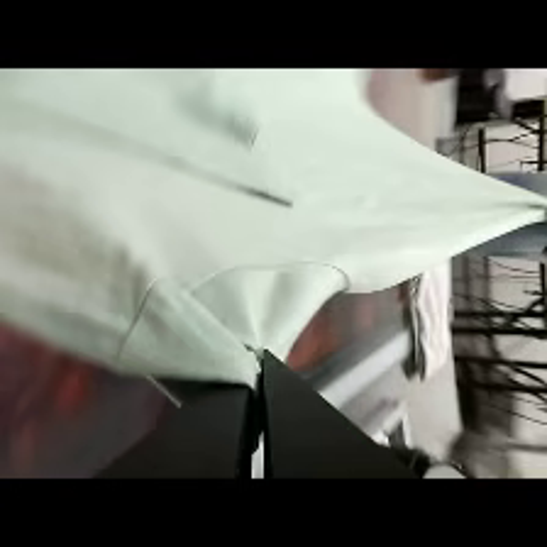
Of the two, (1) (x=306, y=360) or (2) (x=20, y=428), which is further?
(1) (x=306, y=360)

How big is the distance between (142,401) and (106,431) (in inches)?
1.59

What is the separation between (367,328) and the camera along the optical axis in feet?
2.910

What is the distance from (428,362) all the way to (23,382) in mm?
792

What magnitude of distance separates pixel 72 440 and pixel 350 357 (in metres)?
0.478

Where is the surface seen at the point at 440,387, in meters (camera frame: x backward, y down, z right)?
(-1.145, 0.204, 0.363)

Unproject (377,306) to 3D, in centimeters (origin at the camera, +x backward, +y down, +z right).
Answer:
(-91.6, 3.7, 19.1)

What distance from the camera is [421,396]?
41.50 inches

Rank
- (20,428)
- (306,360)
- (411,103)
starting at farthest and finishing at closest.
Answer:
1. (411,103)
2. (306,360)
3. (20,428)

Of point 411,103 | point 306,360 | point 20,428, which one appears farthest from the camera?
point 411,103

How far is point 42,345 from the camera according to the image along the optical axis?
0.415 meters

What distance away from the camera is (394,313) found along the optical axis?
0.971m

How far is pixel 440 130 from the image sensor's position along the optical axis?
115.1 cm

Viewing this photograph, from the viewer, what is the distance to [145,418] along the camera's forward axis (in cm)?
50.0

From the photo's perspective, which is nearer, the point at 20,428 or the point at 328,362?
the point at 20,428

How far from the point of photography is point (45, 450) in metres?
0.421

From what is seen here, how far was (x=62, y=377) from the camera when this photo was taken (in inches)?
16.92

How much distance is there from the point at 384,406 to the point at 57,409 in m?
0.607

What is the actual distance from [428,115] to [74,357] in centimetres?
88.0

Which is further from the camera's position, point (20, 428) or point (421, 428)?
point (421, 428)

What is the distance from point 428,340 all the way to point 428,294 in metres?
0.083

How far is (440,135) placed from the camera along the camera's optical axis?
3.773 feet

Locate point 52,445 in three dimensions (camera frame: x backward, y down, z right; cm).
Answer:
(-42.7, 11.9, -14.7)
